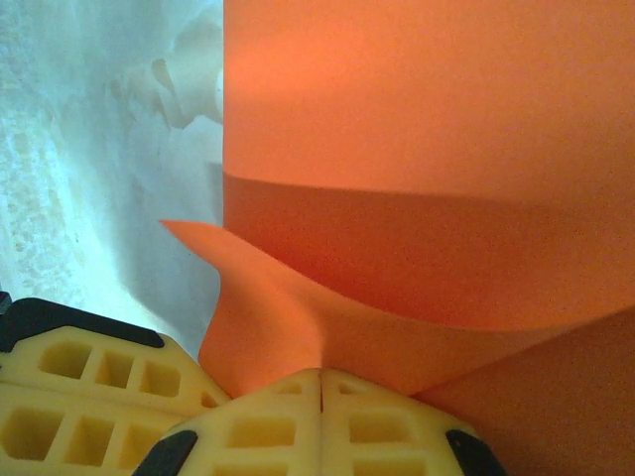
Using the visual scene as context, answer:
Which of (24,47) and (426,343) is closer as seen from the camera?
(426,343)

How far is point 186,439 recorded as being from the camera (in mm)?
62

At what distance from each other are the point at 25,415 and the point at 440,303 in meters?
0.089

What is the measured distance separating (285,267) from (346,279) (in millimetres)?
16

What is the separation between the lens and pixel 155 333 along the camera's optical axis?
11.4 centimetres

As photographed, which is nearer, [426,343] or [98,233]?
[426,343]

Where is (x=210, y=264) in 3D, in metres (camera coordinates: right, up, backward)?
(-0.033, -0.007, -0.120)

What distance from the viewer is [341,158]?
7.6cm

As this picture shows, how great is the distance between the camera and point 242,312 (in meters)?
0.109

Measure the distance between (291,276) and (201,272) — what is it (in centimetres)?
4.9

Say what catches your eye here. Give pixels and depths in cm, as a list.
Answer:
- sheet [427,149]: 6.4 cm

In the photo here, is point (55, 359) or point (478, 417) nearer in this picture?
point (478, 417)

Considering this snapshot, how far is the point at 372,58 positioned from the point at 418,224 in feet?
0.099

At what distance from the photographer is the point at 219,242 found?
0.111 meters

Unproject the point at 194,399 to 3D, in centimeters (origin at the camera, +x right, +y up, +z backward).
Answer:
(-3.3, -4.2, -10.5)

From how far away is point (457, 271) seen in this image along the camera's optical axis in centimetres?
6.4

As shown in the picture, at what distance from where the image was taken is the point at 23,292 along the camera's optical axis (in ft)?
1.291

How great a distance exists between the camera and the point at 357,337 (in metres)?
0.080
